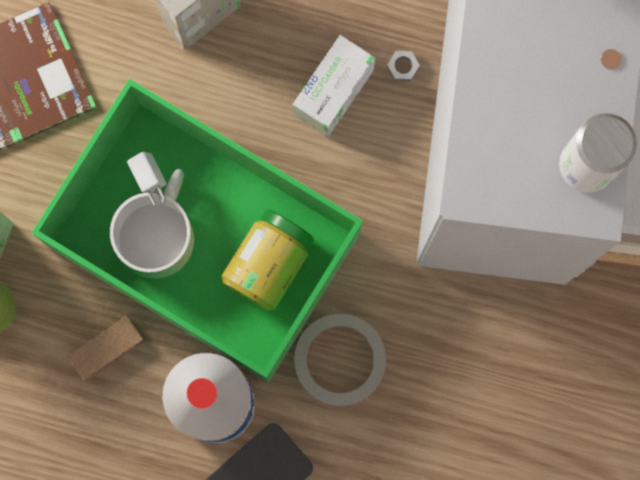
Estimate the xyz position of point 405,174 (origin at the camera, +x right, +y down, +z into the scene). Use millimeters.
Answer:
(98, -75, 2387)

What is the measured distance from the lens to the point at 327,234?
7.793 feet

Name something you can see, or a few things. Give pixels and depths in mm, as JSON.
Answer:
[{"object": "charger", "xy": [148, 175], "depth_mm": 2276}, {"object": "box", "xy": [333, 86], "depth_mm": 2325}]

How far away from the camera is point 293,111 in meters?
2.366

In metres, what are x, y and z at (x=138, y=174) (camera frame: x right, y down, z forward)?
(-0.199, -0.072, 2.279)

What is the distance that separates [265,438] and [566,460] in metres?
0.341

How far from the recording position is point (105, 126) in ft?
7.461

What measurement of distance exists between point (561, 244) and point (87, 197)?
619mm

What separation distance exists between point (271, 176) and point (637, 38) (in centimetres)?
50.9

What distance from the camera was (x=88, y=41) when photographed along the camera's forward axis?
2403 mm

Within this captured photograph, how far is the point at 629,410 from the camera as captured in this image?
235.7 centimetres

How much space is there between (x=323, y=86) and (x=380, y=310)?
264 mm

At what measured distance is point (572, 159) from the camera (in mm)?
1858

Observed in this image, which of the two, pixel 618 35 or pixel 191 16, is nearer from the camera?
pixel 618 35

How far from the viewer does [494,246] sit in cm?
210.3

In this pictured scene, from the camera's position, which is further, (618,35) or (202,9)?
(202,9)

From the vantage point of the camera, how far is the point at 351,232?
2258mm
